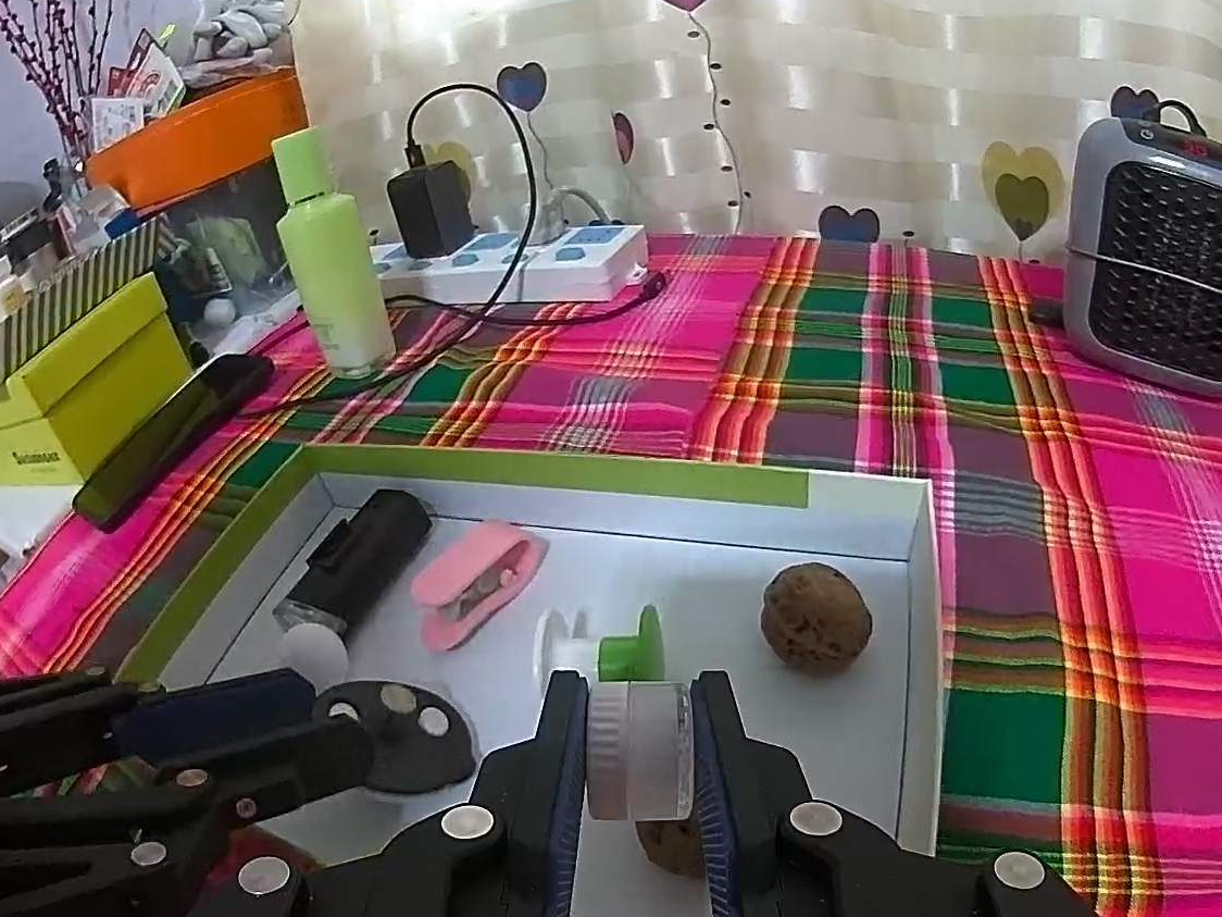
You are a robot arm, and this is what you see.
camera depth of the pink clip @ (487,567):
20.6 cm
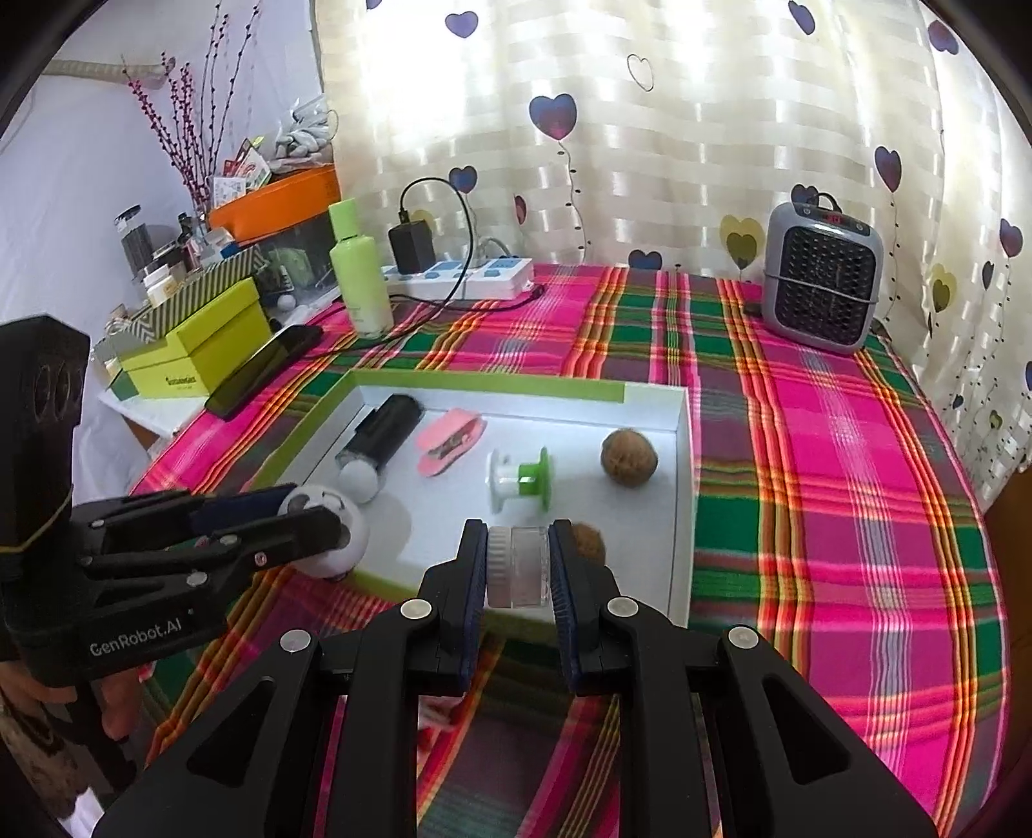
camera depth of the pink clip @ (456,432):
23.5 cm
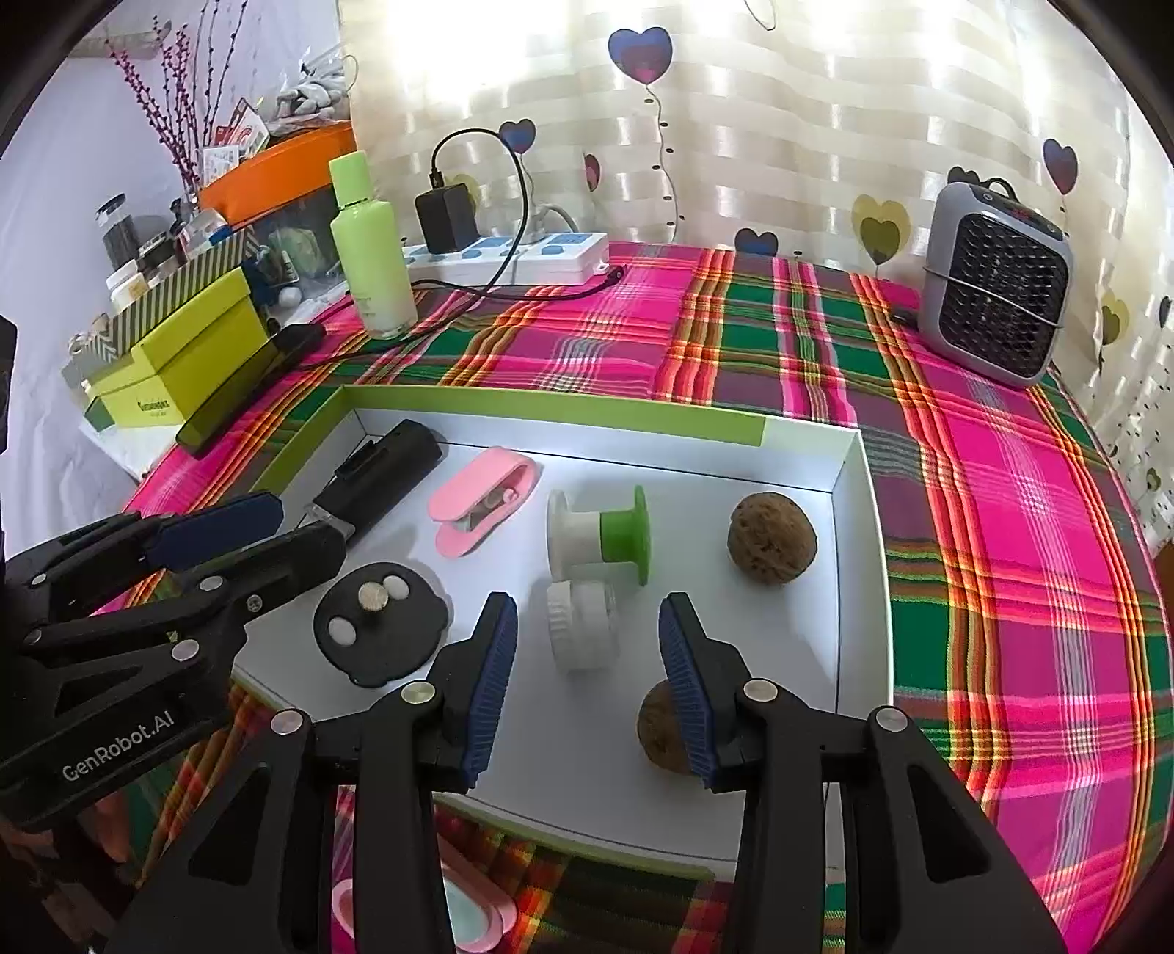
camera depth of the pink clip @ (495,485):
16.4 cm
